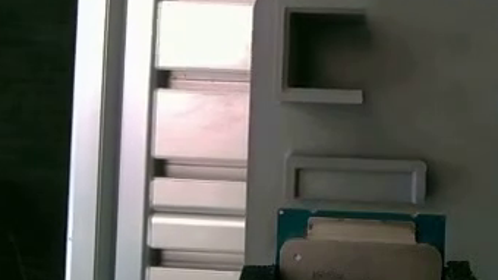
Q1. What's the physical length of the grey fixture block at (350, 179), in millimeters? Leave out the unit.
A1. 57

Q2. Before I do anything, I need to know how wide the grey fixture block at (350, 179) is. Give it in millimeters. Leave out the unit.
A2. 19

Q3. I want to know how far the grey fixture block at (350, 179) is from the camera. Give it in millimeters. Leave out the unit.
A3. 242

